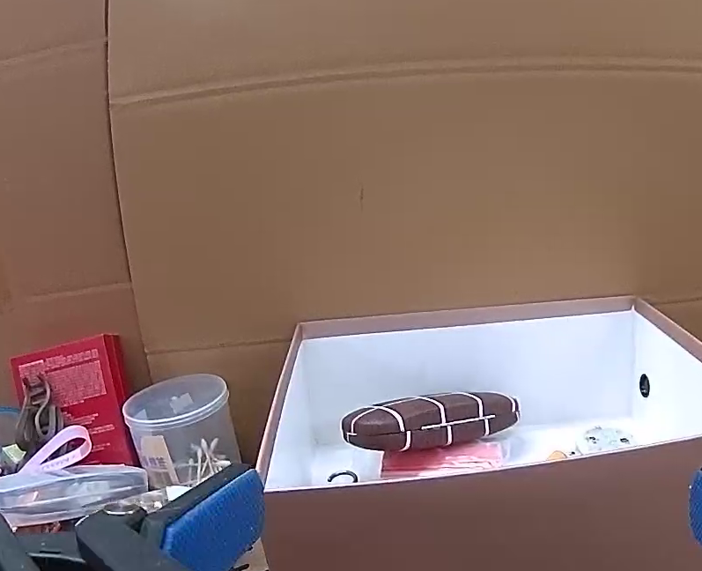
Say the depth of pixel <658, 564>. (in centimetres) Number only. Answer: 31.9
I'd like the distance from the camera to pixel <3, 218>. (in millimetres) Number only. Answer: 547
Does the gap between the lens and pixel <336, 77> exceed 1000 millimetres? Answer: no
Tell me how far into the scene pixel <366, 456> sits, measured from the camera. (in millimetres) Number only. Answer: 520
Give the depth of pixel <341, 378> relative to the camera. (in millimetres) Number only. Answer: 561
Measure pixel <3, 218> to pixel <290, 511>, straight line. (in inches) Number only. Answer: 16.2
